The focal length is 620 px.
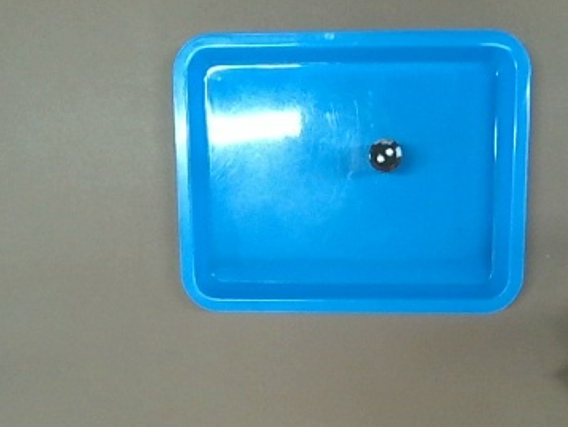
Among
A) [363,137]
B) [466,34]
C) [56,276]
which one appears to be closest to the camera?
[466,34]

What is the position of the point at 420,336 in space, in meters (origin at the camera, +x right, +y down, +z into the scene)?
(0.142, 0.128, 0.619)

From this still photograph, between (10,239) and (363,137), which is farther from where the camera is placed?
(10,239)

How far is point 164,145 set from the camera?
25.21 inches

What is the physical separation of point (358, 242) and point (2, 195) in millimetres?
369

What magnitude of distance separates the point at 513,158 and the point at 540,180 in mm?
48

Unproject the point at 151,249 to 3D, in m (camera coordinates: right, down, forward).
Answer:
(-0.134, 0.038, 0.651)

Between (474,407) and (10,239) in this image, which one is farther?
(10,239)

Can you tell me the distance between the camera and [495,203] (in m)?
0.594

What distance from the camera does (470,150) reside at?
0.598 meters

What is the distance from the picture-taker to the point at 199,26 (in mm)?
626

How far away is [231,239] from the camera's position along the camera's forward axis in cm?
63.8

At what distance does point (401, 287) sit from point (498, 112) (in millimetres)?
196

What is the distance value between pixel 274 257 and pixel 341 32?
0.741ft

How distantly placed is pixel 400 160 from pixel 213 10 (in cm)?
23.4

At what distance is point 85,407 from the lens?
0.676 m

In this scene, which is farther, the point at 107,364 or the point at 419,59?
the point at 107,364

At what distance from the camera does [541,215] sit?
23.37 inches

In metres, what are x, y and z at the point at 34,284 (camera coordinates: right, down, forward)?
(-0.260, 0.076, 0.672)

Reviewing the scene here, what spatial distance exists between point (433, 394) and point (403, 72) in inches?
12.93

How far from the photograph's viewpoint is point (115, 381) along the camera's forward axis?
0.669 metres

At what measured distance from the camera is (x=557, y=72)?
0.581 metres

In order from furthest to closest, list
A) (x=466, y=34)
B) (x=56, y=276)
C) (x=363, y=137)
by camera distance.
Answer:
(x=56, y=276)
(x=363, y=137)
(x=466, y=34)
